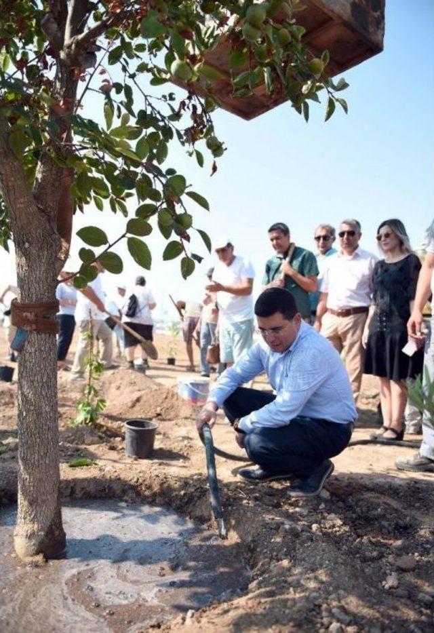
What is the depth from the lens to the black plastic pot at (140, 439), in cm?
385.5
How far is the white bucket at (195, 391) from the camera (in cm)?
534.8
